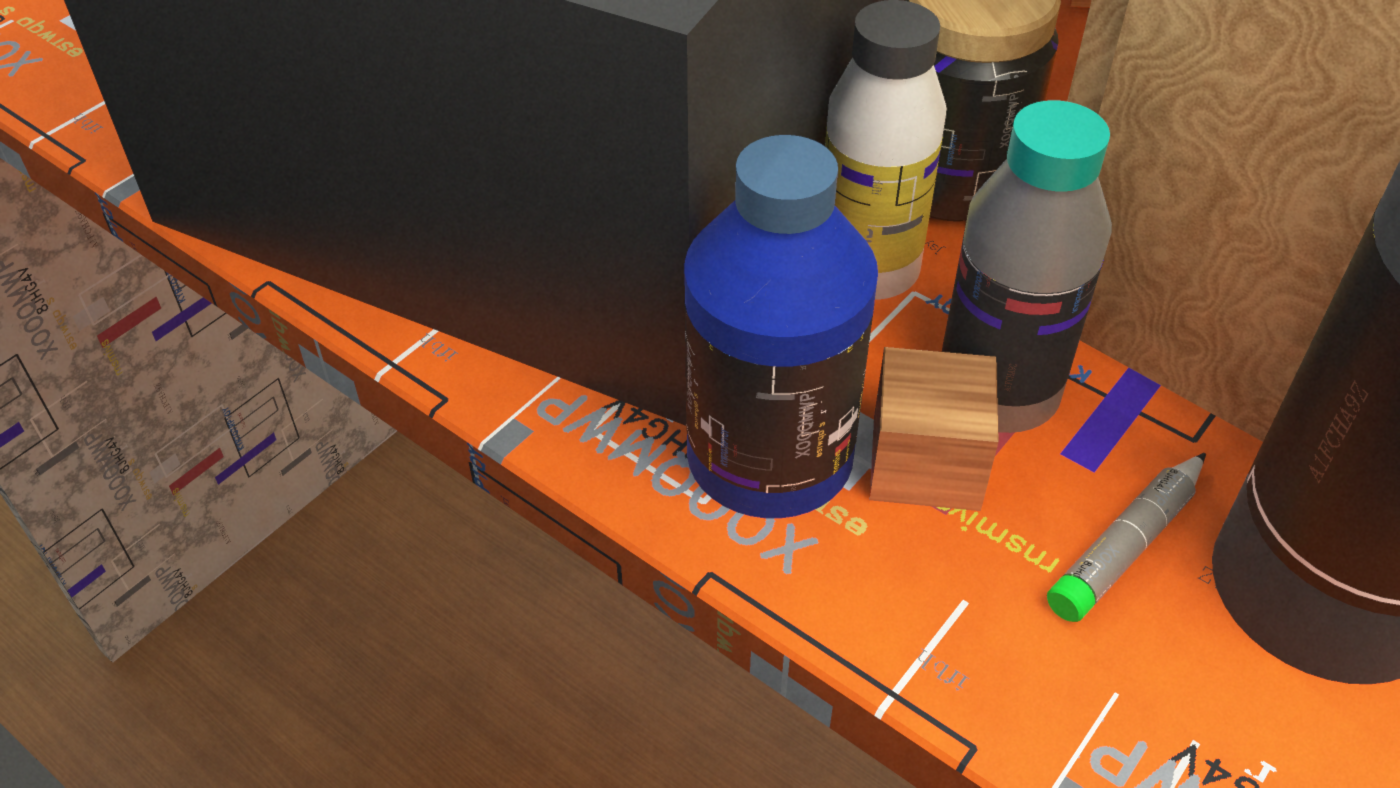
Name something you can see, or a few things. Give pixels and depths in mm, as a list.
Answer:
- cube (934, 429): 454 mm

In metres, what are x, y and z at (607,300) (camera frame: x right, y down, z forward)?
(-0.033, -0.033, 0.476)

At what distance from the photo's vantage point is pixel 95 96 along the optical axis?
64.3cm

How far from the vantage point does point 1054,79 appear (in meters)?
0.65

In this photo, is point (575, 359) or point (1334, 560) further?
point (575, 359)

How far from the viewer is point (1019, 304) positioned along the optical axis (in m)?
0.46

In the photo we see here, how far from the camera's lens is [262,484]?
4.779ft

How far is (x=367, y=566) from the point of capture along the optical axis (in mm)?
1479

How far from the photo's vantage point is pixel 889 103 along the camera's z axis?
48.5cm

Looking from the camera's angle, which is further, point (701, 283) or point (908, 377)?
point (908, 377)

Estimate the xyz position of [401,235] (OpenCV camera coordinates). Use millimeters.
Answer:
(-112, -59, 506)

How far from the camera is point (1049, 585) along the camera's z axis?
1.506 ft

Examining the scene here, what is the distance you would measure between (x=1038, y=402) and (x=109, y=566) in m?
1.11

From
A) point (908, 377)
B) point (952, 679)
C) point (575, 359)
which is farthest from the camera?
point (575, 359)

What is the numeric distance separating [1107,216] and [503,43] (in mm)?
204

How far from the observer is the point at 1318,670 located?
433 millimetres

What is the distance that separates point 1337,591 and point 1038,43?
0.765ft

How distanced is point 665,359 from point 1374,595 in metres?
0.24
